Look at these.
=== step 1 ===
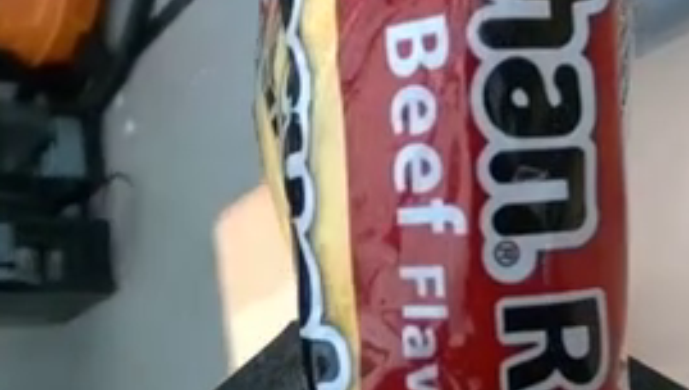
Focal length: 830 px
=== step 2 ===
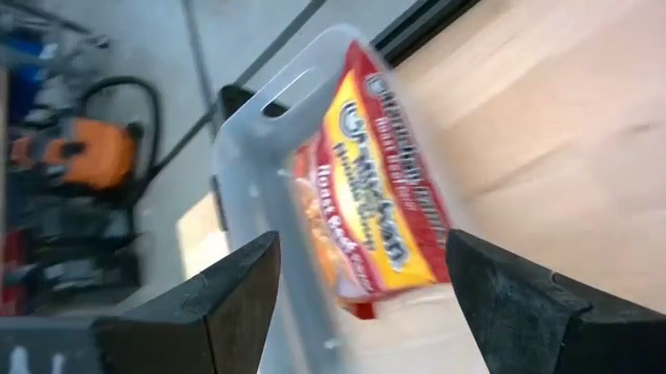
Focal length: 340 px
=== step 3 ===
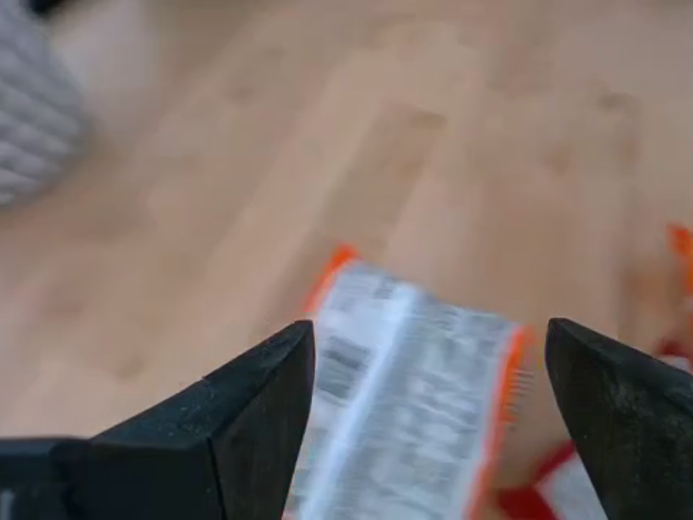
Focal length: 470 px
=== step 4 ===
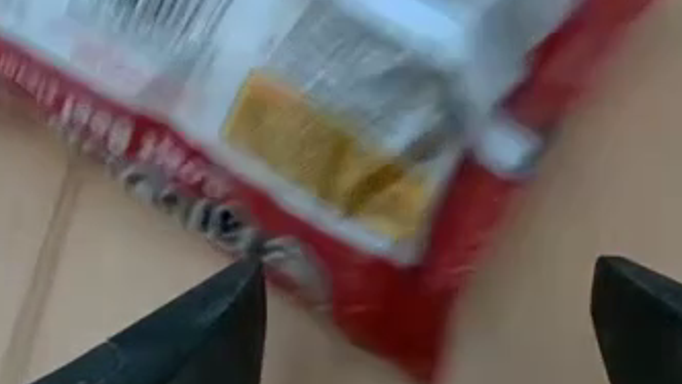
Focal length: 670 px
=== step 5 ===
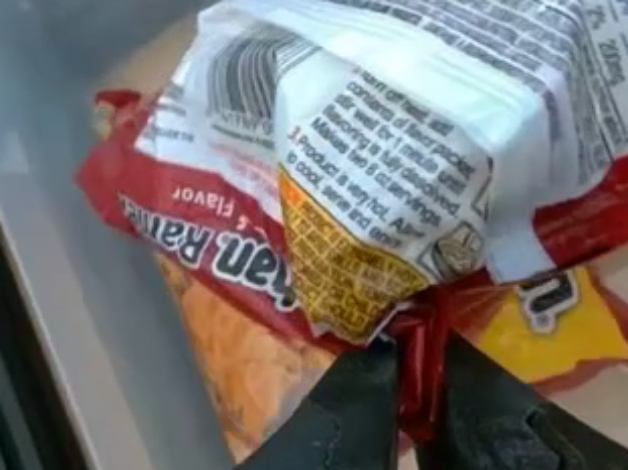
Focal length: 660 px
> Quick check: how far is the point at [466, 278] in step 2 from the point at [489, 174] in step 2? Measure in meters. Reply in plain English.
Somewhere around 0.14 m.
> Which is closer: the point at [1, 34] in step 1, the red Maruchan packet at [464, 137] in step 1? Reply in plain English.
That's the red Maruchan packet at [464, 137] in step 1.
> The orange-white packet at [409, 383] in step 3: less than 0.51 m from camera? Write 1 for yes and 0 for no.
1
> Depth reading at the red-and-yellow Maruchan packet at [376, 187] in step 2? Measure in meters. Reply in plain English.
The red-and-yellow Maruchan packet at [376, 187] in step 2 sits about 0.18 m away.
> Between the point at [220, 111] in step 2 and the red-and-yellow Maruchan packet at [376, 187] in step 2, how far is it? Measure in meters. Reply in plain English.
Best guess: 0.20 m.
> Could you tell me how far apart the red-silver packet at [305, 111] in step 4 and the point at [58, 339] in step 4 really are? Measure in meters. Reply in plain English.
I'd say 0.07 m.
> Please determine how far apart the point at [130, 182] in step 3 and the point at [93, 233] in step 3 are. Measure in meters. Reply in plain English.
Straight line: 0.04 m.
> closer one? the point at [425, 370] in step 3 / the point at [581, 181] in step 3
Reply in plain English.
The point at [425, 370] in step 3 is closest.
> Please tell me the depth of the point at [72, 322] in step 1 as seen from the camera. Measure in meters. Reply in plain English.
About 2.61 m from the camera.
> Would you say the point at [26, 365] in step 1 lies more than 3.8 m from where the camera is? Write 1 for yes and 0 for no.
0
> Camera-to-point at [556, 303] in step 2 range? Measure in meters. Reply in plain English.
I'd say 0.06 m.
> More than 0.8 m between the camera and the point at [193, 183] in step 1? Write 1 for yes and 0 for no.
1
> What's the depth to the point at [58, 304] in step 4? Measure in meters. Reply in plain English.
It's roughly 0.14 m from the lens.
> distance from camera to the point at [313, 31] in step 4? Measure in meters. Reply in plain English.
Around 0.12 m.
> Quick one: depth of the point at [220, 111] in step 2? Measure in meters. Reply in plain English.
The point at [220, 111] in step 2 sits about 0.31 m away.
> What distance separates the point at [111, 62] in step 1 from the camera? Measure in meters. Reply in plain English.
2.51 m, roughly.
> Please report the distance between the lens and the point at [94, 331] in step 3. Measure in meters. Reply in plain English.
I'd estimate 0.26 m.
